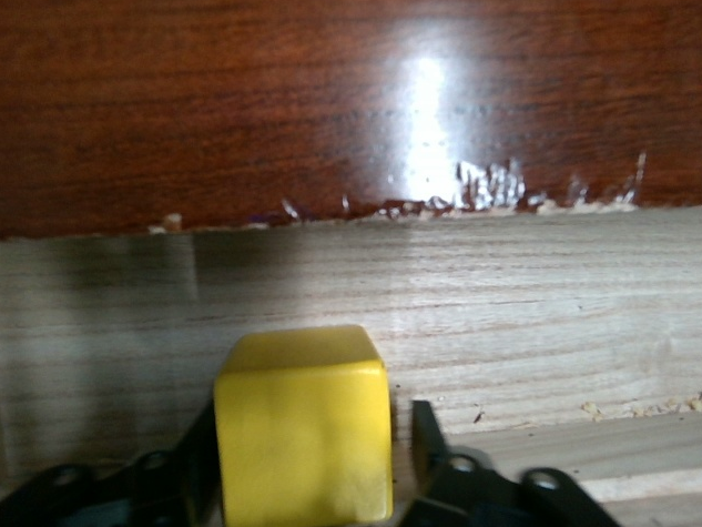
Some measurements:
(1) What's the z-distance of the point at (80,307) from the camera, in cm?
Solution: 16.0 cm
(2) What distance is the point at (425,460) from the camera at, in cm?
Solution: 12.5 cm
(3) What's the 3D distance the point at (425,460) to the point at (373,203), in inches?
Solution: 3.3 in
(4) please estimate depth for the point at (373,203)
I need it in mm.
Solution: 81 mm
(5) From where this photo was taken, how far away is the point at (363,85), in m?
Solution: 0.080 m
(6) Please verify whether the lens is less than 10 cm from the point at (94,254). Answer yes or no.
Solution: no
